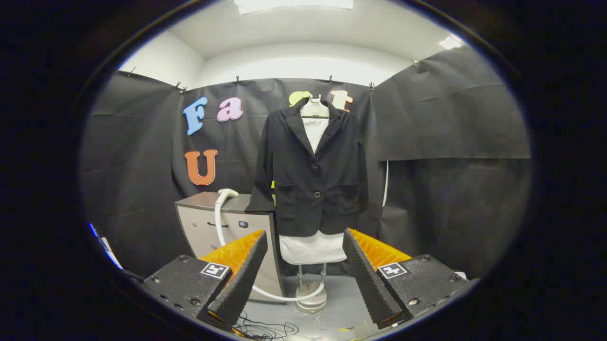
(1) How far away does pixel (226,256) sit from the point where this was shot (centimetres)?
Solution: 8.4 cm
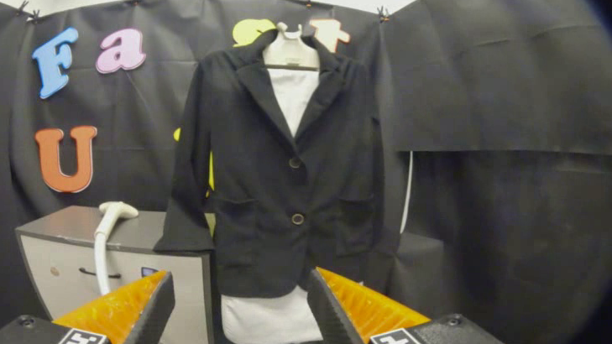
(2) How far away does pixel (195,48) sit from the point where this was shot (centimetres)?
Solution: 48.0 cm
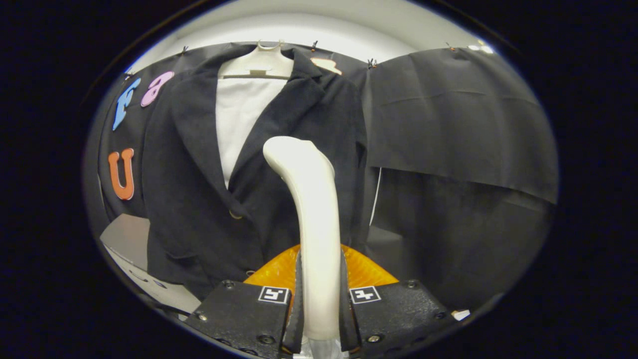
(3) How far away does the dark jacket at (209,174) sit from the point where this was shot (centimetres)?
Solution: 15.6 cm
